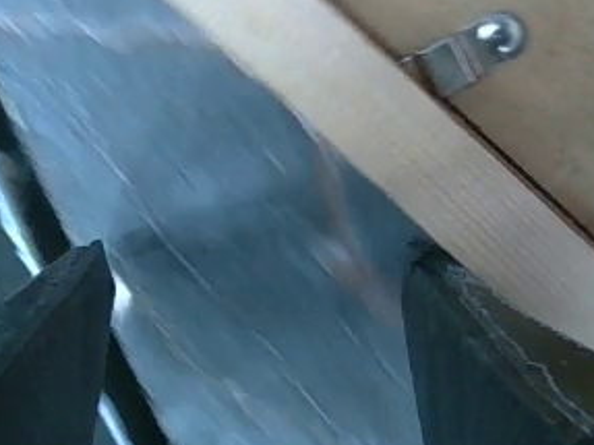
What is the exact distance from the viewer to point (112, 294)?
0.16m

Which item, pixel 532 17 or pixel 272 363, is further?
pixel 272 363

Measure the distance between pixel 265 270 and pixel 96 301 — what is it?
3.4cm

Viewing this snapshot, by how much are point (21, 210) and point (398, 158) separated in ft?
0.22

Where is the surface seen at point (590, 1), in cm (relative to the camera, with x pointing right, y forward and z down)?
(4.6, 13.8, -3.4)

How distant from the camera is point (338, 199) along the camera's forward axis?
15.2cm

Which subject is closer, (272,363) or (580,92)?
(580,92)

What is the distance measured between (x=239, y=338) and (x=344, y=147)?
4.0cm

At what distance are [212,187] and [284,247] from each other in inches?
0.64

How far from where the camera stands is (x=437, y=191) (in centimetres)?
14.8

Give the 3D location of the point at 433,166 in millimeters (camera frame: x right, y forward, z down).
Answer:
(22, 147, -9)

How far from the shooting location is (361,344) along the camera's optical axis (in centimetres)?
16.0

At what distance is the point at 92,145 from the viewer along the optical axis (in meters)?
0.15

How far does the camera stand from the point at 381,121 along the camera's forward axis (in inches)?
5.72

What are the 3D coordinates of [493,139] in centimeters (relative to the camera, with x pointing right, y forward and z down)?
(3.2, 14.6, -1.4)

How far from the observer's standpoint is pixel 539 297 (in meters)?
0.15

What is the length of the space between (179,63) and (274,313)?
0.05 meters

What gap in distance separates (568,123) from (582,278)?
2.6 cm

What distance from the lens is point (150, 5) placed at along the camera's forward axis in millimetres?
145

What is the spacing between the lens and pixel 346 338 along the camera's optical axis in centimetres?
16.0

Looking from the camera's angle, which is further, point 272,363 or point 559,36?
point 272,363
